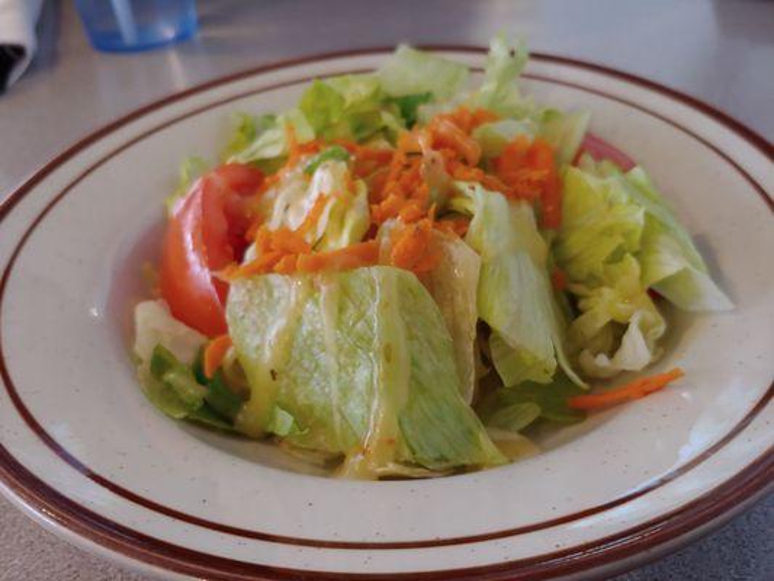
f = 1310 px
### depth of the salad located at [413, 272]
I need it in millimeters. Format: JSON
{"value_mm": 338}

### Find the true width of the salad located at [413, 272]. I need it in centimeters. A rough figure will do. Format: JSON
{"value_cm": 15}

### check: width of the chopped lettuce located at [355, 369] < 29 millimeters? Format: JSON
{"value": false}

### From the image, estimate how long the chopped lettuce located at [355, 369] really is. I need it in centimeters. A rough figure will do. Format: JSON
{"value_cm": 8}

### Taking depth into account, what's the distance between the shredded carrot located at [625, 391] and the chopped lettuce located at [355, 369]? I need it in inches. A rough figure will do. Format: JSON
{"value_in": 3}

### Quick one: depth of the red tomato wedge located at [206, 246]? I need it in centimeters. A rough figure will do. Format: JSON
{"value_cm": 37}

